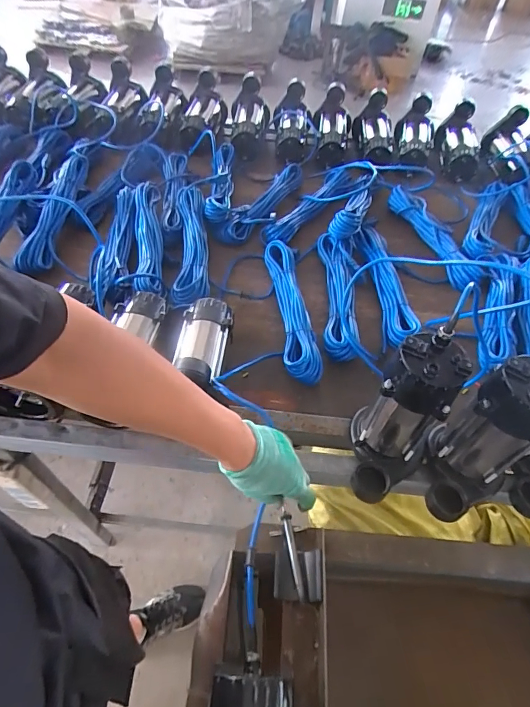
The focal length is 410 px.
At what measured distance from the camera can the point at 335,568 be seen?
599 millimetres

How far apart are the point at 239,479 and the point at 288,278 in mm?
468

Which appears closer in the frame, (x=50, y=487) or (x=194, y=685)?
(x=194, y=685)

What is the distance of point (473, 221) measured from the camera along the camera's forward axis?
3.230 feet

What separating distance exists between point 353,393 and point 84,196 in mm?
807

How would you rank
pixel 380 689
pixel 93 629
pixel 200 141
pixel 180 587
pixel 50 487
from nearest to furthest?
pixel 93 629, pixel 380 689, pixel 50 487, pixel 200 141, pixel 180 587

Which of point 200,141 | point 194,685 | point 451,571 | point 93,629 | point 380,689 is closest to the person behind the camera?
point 93,629

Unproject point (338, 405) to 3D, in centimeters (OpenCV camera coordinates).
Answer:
(12.8, 9.0, 70.2)

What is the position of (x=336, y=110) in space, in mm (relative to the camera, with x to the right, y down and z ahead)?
(213, -724, 1207)

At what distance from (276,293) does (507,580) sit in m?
0.601

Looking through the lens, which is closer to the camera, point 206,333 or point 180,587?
point 206,333

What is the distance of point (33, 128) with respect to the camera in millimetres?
1084

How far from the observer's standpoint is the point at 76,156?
3.298ft

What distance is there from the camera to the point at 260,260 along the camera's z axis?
0.928m

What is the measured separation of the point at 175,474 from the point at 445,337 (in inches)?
44.40

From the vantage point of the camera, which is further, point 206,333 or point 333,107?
point 333,107

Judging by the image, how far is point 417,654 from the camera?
0.681 m

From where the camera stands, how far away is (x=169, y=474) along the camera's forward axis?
4.569ft

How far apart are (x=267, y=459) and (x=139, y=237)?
23.58 inches

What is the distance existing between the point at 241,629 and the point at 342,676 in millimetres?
298

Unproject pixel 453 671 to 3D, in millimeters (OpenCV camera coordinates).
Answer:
(309, 520, 663)

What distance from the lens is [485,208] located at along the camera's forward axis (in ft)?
3.368

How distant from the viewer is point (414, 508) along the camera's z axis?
1288 mm
